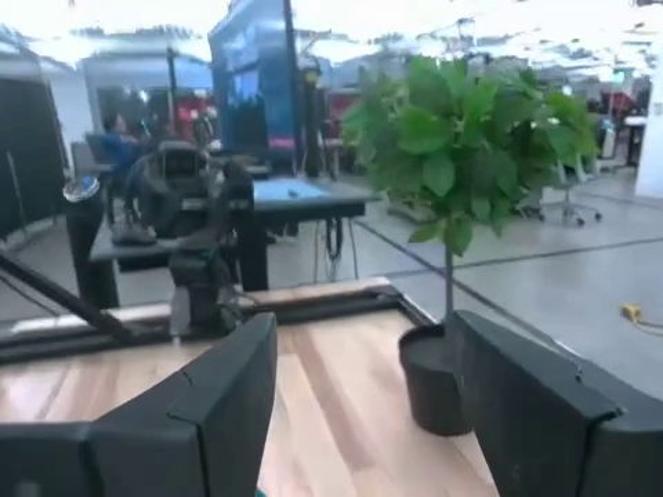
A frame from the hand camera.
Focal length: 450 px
Between the spot at pixel 568,28 and the spot at pixel 390,240, the one that comes first in depth is the spot at pixel 390,240.
Straight-line distance, the spot at pixel 220,100 to the spot at pixel 598,242: 391 centimeters.
The distance of the spot at pixel 568,28 from the spot at pixel 520,21 is about 59 centimeters.
